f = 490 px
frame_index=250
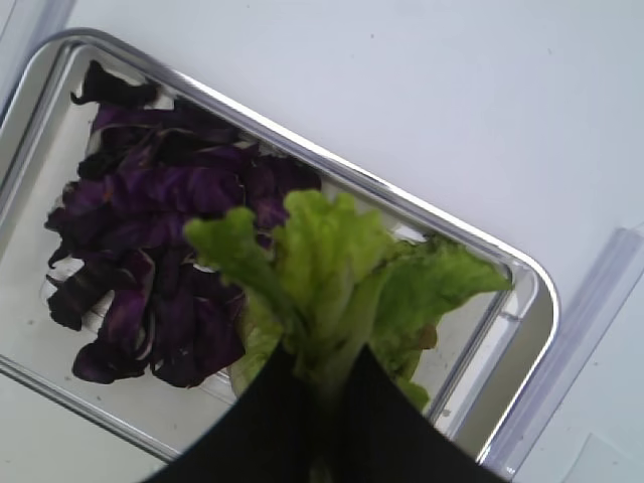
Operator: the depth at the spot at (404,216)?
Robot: It's about 22.4cm away.
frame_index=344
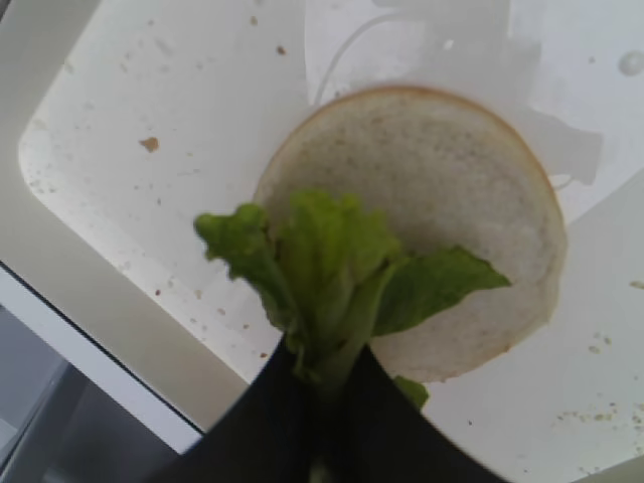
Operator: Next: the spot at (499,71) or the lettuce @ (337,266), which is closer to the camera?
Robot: The lettuce @ (337,266), by the look of it.
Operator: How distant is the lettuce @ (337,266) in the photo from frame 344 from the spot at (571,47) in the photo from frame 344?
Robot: It's about 8.2cm.
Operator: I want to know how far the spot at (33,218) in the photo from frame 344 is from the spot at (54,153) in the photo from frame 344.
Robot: The distance is about 2.7cm.
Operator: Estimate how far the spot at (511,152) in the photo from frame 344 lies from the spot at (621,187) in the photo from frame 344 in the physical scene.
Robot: That's roughly 3.6cm.
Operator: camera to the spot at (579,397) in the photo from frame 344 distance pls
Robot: 16.9cm or so.
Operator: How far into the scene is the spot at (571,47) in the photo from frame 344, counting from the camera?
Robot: I'd say 12.5cm.
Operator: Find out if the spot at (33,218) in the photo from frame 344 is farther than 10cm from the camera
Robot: yes
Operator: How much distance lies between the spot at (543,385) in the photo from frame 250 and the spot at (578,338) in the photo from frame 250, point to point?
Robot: My estimate is 2.8cm.
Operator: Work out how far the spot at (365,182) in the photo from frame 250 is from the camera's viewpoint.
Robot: Depth: 22.0cm.
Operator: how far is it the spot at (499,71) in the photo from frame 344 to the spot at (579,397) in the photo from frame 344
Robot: I'd say 11.4cm.
